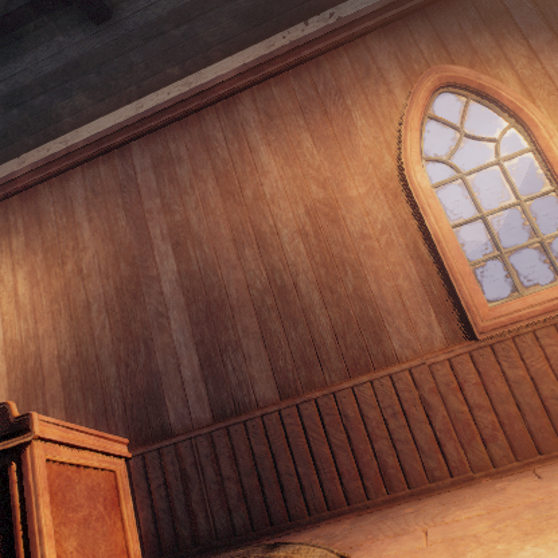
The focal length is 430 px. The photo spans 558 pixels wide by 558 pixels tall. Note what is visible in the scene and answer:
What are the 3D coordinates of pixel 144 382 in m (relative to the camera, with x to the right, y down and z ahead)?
(-1.20, 0.90, 4.00)

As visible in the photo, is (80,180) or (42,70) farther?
(42,70)

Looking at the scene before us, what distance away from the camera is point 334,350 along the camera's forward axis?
359 centimetres

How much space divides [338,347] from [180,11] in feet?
13.1

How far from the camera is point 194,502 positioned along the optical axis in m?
3.71

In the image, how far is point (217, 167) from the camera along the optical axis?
13.4ft

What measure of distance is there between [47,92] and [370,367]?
4.72 m

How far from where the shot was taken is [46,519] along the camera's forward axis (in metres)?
1.76

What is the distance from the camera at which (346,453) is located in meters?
3.44

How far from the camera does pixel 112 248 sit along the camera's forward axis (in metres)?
4.28

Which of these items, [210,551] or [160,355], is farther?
[160,355]

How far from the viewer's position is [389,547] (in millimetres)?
2623

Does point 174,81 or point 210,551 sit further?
point 174,81

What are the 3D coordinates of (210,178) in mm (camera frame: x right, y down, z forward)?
(-667, -998, 4094)

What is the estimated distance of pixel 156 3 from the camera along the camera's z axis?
15.2 feet

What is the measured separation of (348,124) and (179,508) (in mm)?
3554

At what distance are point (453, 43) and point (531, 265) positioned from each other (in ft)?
133

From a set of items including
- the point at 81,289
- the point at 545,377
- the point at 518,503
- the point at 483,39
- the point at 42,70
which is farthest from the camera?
the point at 42,70

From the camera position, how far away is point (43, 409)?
13.9 ft

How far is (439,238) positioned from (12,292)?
13.8 ft

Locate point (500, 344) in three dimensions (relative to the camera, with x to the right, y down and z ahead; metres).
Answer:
(1.63, 0.46, 3.24)

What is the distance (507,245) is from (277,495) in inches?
1954

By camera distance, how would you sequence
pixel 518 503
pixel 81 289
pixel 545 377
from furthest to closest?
pixel 81 289 > pixel 545 377 > pixel 518 503
